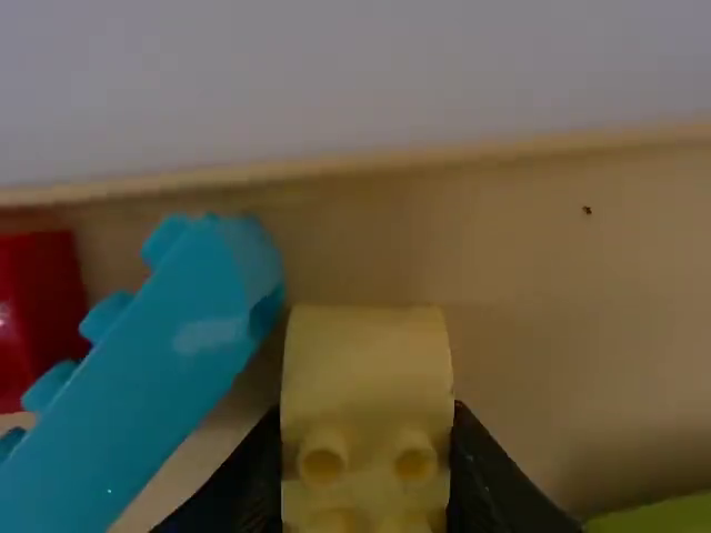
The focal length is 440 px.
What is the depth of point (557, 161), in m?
0.095
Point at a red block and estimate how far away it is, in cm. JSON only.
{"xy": [42, 300], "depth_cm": 8.1}
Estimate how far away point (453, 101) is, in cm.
9.4
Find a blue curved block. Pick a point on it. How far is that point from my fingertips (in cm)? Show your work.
Where the fingertips would meet: at (367, 428), depth ≈ 9.5 cm
Blue curved block: at (173, 343), depth ≈ 6.5 cm
Ahead = object depth - fingertip depth = 6.5 - 9.5 = -3.0 cm
Right of the fingertips ≈ -2.9 cm
Down from the fingertips ≈ -2.3 cm
Total distance = √(ahead² + right² + down²) = √((-3.0)² + (-2.9)² + (-2.3)²) = 4.8 cm
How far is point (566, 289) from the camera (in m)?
0.099
